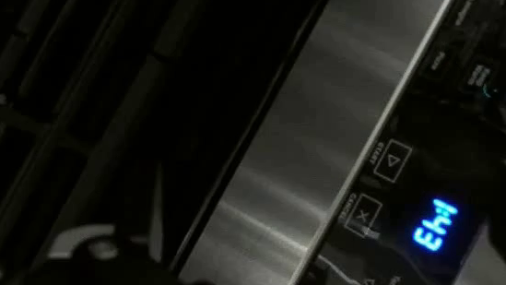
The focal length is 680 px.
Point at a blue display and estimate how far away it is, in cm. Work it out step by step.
Location: (429, 235)
Opposite edges: (423, 247), (446, 202)
Apparent size = √((446 - 423)² + (247 - 202)²) = 51 px
Actual size ≈ 2.4 cm
Distance = focal length × actual size / apparent size = 680 × 2.4 / 51 = 32.0 cm
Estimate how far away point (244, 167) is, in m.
0.38
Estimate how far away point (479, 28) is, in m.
0.33
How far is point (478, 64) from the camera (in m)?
0.33
